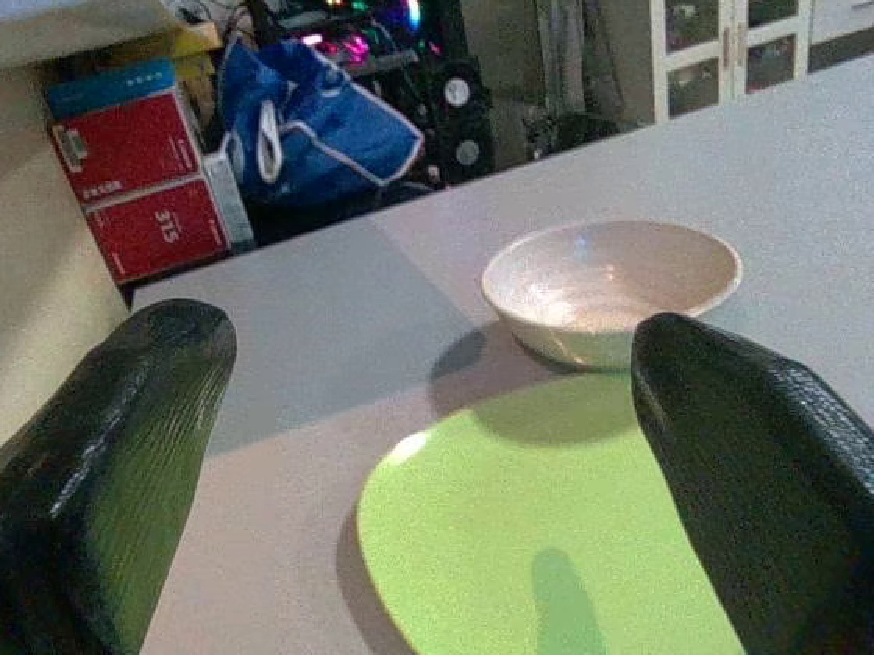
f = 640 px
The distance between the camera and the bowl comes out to 46.6cm.
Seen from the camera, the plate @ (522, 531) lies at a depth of 31.2cm.
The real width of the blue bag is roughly 26.4cm.
